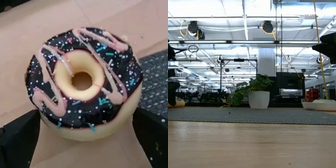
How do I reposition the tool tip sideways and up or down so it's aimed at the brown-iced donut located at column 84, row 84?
left by 0.1 cm and up by 2.1 cm
